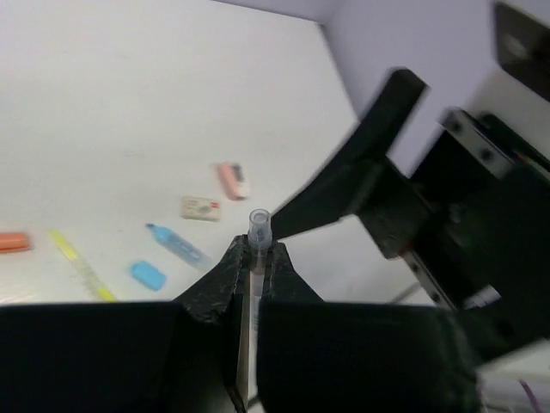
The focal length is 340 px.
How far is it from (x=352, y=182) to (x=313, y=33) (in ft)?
2.527

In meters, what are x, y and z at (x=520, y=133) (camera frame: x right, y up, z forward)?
(0.108, 0.033, 0.147)

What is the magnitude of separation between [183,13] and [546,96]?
2.116 feet

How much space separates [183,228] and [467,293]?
1.296 feet

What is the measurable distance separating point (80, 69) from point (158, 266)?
304mm

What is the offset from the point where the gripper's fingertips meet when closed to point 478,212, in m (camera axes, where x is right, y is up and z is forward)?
(0.101, 0.015, 0.007)

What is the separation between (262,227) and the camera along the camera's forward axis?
13.1 cm

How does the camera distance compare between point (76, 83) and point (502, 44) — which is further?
point (76, 83)

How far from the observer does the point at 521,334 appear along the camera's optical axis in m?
0.126

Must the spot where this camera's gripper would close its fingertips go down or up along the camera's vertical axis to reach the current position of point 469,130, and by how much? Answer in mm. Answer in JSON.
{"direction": "up", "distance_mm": 54}

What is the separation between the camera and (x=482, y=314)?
0.136m

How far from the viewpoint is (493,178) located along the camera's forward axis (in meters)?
0.160

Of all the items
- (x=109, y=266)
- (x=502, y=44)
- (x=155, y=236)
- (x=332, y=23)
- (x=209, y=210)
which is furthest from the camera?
(x=332, y=23)

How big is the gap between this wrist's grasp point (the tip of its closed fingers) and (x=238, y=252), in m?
0.028

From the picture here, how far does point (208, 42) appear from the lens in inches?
24.96

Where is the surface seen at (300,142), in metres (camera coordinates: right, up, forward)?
(0.052, 0.137, 0.692)

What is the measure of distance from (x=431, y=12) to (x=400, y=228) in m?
0.699

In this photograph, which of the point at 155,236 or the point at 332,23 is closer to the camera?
the point at 155,236

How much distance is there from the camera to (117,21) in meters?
0.537

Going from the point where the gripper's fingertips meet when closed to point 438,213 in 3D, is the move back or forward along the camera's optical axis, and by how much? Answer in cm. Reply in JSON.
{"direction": "forward", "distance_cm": 3.3}

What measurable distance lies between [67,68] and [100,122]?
8.8 cm

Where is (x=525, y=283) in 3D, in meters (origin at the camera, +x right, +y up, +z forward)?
(0.096, -0.028, 0.128)

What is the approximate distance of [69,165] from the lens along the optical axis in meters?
0.434

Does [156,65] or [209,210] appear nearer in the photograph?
[209,210]

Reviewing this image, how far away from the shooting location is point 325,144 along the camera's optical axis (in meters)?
0.735

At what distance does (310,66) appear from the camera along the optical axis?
79.1cm

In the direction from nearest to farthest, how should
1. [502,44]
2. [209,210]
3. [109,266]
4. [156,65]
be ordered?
[502,44] < [109,266] < [209,210] < [156,65]
